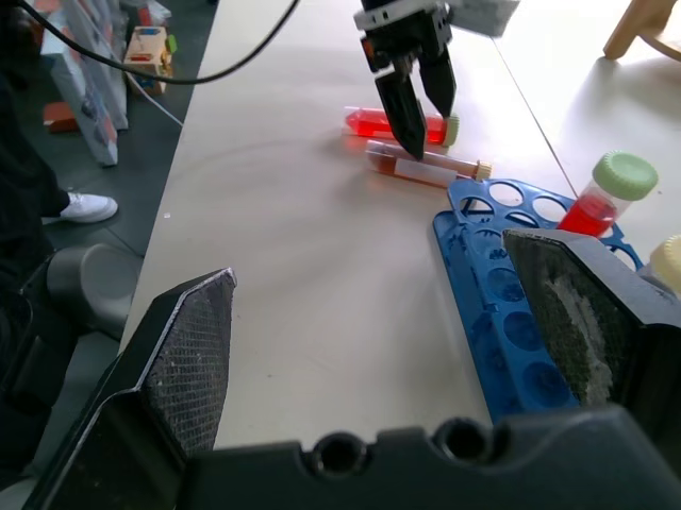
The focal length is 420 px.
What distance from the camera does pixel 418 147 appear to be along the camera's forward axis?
1.135ft

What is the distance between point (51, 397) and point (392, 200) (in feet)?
1.216

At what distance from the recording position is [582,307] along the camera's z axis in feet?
0.236

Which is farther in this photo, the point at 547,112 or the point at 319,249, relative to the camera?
the point at 547,112

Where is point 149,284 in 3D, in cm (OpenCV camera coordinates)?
(-13.1, 2.1, 29.5)

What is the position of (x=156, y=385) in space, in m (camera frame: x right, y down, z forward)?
(-0.027, 0.020, 0.063)

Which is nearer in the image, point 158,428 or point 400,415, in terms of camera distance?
point 158,428

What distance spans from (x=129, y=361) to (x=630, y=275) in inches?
3.24

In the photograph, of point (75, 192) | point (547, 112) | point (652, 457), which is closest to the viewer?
point (652, 457)

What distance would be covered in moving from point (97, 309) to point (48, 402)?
0.096 m

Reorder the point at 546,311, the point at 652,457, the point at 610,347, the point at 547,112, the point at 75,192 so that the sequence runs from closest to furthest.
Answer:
the point at 652,457
the point at 610,347
the point at 546,311
the point at 547,112
the point at 75,192

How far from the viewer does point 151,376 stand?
62 mm

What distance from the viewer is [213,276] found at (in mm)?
93

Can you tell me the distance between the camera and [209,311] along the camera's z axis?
86 millimetres

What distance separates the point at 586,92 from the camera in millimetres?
516

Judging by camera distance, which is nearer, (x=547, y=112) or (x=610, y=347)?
(x=610, y=347)

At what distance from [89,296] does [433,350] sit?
13.78 inches

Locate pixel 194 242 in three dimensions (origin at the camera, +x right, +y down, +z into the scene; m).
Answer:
(-0.108, -0.009, 0.321)

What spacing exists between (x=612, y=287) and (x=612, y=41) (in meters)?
0.636

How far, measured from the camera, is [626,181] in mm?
243

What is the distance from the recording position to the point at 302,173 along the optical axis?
15.01 inches

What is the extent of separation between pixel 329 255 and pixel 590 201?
182mm

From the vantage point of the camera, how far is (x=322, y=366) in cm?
27.5
